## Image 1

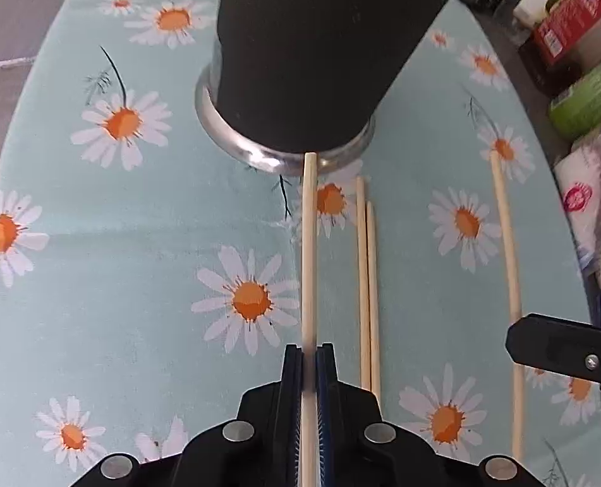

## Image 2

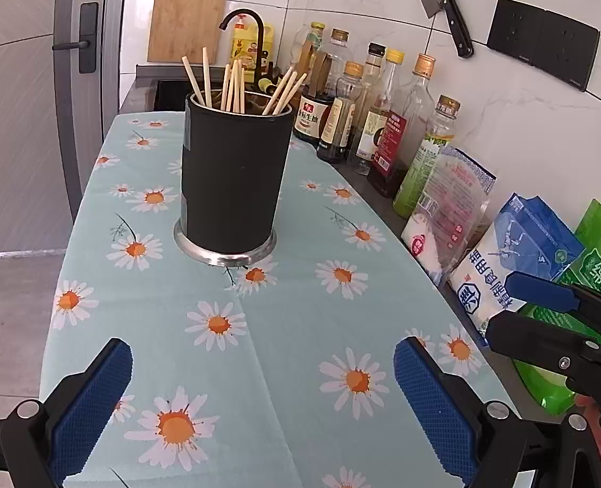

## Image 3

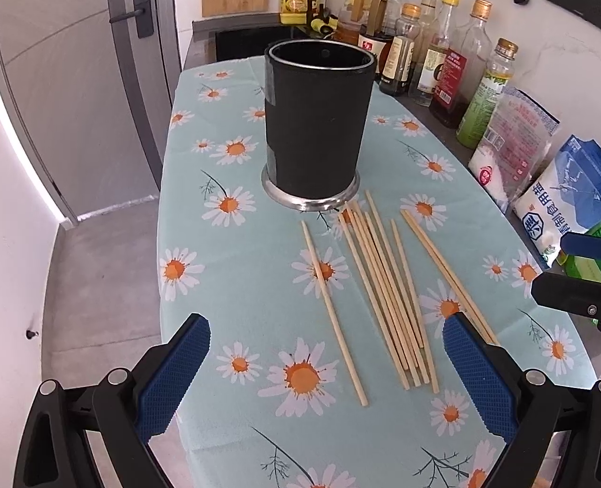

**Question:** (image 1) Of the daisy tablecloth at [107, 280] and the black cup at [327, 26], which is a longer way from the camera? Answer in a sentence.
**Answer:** The daisy tablecloth lies farther out.

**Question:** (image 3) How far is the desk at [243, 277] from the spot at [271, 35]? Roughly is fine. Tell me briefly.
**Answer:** Close to 1031mm.

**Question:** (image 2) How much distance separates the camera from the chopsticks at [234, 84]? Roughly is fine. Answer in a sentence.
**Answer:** It's roughly 320mm from the lens.

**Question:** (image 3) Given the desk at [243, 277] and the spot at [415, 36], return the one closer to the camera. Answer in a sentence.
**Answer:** The desk at [243, 277] is the nearer one.

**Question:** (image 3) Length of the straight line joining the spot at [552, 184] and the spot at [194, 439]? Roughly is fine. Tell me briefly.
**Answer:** Around 478mm, point to point.

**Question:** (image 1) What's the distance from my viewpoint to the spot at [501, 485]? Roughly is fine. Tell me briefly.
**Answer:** Estimated at 57mm.

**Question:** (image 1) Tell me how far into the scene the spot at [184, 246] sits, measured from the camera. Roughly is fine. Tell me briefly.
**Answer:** 199mm from the camera.

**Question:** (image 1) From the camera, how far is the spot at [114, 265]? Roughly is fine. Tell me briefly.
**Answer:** Close to 186mm.

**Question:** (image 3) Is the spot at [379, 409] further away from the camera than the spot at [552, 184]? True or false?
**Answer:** false

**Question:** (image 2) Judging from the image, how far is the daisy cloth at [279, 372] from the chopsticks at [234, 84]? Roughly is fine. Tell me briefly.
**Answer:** Around 292mm, point to point.

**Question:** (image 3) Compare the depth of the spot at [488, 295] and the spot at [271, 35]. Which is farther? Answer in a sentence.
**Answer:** The spot at [271, 35] is further away.

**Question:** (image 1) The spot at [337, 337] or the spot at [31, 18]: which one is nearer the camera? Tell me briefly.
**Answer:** Going with the spot at [337, 337].

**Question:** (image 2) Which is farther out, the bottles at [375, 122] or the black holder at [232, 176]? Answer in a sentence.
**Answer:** The bottles are the farther one.

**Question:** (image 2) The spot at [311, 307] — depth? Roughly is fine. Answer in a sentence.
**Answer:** The spot at [311, 307] sits about 326mm away.

